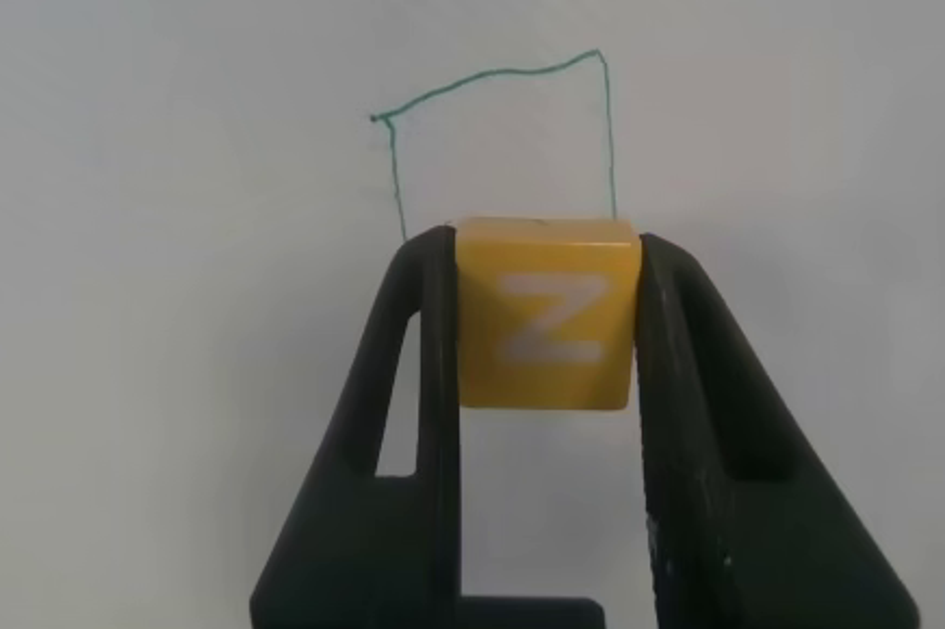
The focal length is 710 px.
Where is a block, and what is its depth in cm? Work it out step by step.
Location: (547, 270)
Endpoints: (545, 409), (548, 220)
Size in pixels = √((548 - 545)² + (409 - 220)²) = 189 px
Real size ≈ 3.2 cm
Depth = focal length × real size / size in pixels = 710 × 3.2 / 189 = 12.0 cm
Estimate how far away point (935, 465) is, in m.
0.20
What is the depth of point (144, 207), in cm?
14.8
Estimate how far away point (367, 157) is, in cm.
15.0
